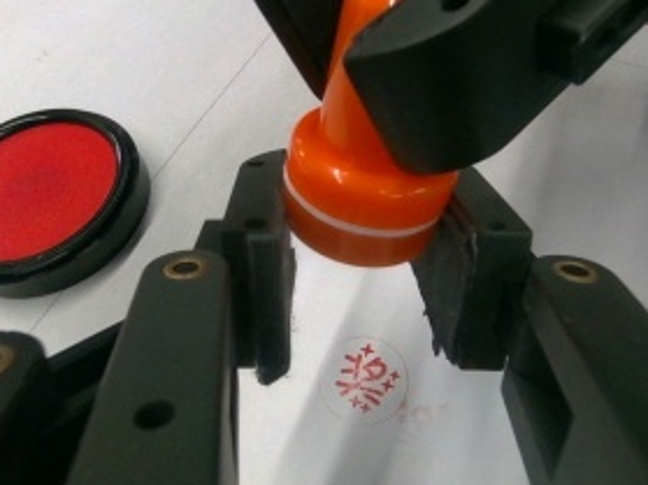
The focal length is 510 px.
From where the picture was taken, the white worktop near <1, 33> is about 22.6 cm away.
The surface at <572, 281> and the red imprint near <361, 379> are 7.3 cm apart.
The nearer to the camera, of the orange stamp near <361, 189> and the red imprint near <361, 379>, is the orange stamp.
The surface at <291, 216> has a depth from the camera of 8.3 cm.
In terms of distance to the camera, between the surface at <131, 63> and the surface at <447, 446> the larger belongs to the surface at <131, 63>.
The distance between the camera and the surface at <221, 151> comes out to 18.0 cm.
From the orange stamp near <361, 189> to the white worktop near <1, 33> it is 23.0 cm.
